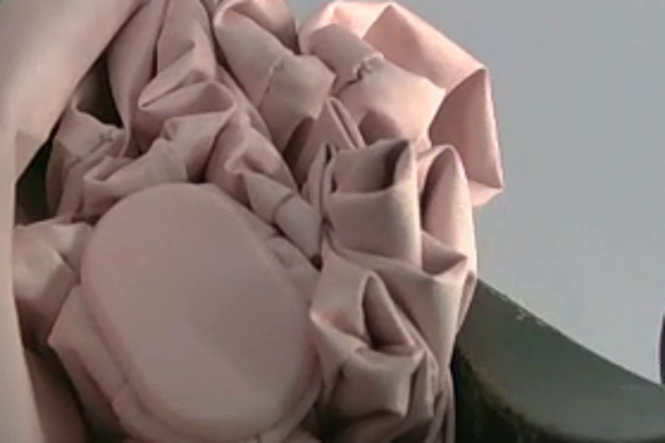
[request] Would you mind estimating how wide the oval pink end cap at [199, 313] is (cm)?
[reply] 1.7 centimetres
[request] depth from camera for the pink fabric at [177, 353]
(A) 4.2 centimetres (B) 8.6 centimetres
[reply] B
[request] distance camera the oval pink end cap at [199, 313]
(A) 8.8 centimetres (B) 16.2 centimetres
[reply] A
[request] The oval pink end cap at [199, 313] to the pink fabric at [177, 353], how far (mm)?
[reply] 4 millimetres
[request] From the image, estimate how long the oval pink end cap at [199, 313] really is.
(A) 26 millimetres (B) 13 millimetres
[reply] A
